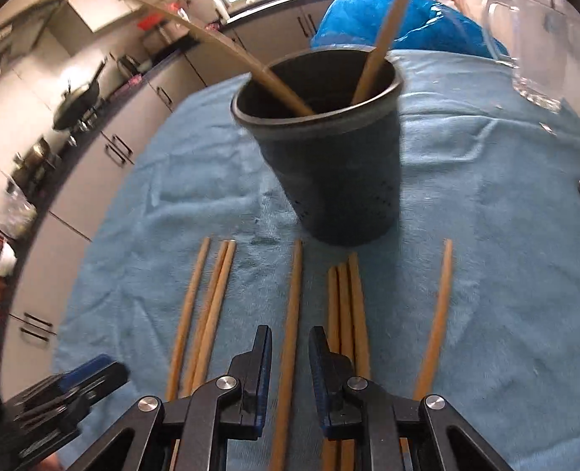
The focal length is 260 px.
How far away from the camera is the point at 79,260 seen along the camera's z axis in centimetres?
73.0

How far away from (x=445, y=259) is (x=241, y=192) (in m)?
0.174

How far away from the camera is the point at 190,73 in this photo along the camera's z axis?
1235 millimetres

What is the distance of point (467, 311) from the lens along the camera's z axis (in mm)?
116

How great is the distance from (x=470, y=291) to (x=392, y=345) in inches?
2.26

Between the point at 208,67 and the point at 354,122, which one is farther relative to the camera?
the point at 208,67

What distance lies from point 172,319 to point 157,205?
0.508 ft

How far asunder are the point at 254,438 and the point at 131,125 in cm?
126.5

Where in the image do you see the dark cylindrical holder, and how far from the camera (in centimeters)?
[330,153], 9.8 centimeters

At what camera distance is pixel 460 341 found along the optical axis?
0.359 ft

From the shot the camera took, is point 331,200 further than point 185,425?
Yes

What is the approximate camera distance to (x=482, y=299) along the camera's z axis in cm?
11.6

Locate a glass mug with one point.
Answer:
(539,40)

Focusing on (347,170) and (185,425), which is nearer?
(185,425)

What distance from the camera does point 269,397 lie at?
0.129 metres

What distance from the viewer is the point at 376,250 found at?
0.515 feet

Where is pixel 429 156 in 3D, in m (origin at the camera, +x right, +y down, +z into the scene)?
(0.112, -0.067, 0.181)

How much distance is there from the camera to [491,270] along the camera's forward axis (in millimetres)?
121

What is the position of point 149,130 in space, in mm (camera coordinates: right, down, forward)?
(-663, -524, 1036)

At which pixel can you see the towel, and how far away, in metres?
(502,270), 0.118 metres
